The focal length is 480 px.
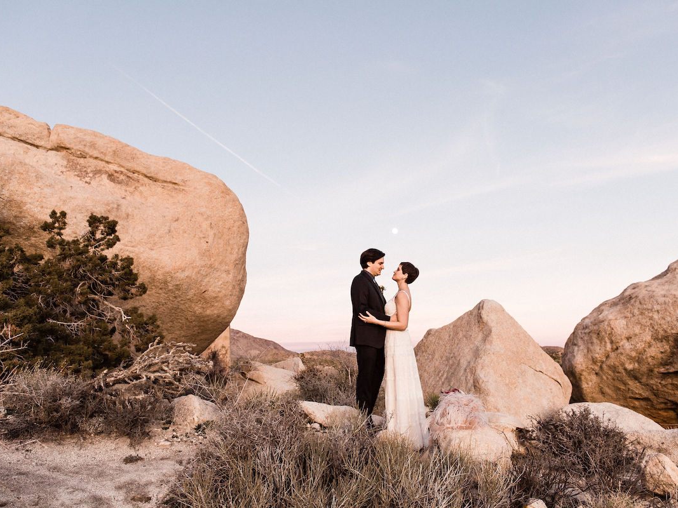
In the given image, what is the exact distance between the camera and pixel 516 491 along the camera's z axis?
4545 mm

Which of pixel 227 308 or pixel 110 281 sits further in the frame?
pixel 227 308

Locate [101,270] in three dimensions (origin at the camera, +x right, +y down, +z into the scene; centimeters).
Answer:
(-415, 29, 859)

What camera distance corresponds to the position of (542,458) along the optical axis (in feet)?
17.5

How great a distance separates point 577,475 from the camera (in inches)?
217

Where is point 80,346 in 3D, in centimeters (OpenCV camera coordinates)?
(-404, 145, 769)

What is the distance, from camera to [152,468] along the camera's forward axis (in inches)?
226

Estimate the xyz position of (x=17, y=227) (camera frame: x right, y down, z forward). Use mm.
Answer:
(-5774, -472, 8880)

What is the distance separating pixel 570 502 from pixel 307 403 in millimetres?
3630

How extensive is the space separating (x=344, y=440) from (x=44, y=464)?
3.52 metres

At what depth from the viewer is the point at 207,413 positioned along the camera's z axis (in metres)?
7.45

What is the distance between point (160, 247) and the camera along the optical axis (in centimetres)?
957

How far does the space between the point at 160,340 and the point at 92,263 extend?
1.75m

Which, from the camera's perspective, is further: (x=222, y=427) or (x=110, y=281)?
(x=110, y=281)

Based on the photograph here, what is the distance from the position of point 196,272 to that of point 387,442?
6183mm

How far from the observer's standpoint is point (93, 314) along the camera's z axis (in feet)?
29.4

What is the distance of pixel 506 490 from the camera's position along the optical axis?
4.32 m

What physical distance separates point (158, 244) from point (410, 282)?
540cm

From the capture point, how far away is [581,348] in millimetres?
9377

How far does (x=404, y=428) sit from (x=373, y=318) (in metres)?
1.46

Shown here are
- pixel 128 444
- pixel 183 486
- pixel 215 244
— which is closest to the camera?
pixel 183 486

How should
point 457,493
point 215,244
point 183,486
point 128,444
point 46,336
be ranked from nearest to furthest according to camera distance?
1. point 457,493
2. point 183,486
3. point 128,444
4. point 46,336
5. point 215,244

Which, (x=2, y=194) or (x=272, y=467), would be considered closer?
(x=272, y=467)
